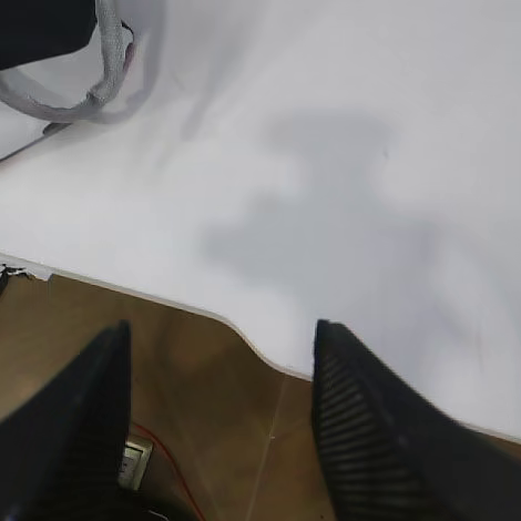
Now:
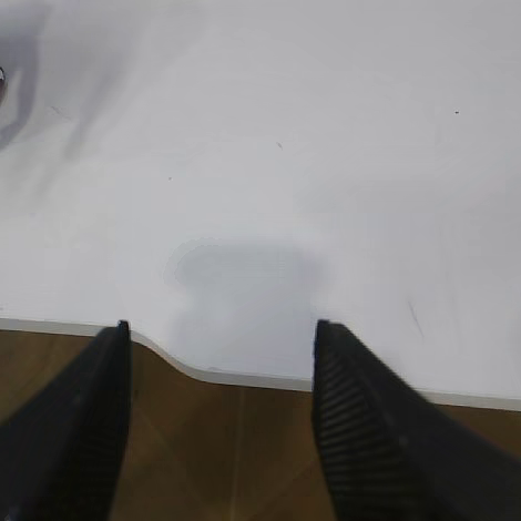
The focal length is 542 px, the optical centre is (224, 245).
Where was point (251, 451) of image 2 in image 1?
hidden
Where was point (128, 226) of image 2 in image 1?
[231, 218]
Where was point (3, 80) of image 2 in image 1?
[133, 43]
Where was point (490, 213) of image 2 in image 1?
out of view
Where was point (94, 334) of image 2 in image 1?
[192, 313]
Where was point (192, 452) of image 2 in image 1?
[247, 366]
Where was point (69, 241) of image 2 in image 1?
[179, 223]
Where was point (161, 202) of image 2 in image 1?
[263, 198]
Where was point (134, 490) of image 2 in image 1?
[192, 387]
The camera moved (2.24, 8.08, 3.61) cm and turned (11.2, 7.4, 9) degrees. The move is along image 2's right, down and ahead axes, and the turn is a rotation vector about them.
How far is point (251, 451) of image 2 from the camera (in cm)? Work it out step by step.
Match in image 1: hidden, so can't triangulate
Depth by eye ~ 107.7 cm
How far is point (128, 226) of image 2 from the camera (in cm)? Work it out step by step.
Match in image 1: (231, 218)
Lens distortion: small
Without the rotation = (231, 218) rotated by (-11.2, -7.4, -9) degrees = (165, 329)
Shift in y = 329 - 226 = 103 px
Pixels from centre = 329 - 245 = 84 px
Depth = (focal length * move down - pixels from centre * move ahead) / shift = (542 * 8.08 - 84 * 3.61) / 103 = (4379.36 - 303.24) / 103 = 4076.12 / 103 = 39.6 cm
